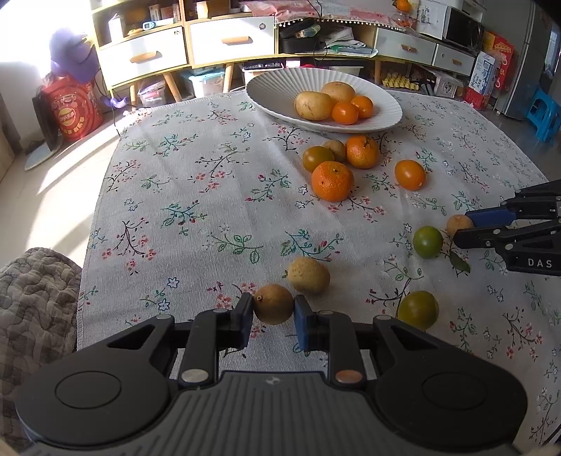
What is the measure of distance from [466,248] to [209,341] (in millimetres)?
215

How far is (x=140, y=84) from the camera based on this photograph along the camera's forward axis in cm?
89.4

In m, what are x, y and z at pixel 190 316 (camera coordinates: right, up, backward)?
(-0.053, -0.049, -0.159)

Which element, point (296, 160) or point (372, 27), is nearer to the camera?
point (296, 160)

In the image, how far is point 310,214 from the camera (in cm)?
21.3

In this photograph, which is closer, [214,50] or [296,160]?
[296,160]

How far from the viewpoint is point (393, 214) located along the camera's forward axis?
0.215 metres

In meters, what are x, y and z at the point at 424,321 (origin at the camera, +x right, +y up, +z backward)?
(0.096, -0.051, -0.139)

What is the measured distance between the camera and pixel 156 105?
100.0 centimetres

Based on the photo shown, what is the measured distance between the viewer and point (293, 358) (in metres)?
0.144

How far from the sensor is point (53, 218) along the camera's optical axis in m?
0.638

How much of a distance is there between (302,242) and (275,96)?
22.9cm

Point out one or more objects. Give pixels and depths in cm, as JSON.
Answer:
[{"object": "tablecloth", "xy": [210, 196], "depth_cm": 22.2}, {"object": "longan", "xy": [272, 303], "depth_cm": 13.5}]

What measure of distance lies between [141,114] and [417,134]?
403mm

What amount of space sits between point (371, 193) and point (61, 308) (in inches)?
12.01

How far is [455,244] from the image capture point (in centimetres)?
19.2

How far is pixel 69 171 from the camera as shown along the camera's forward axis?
781 mm
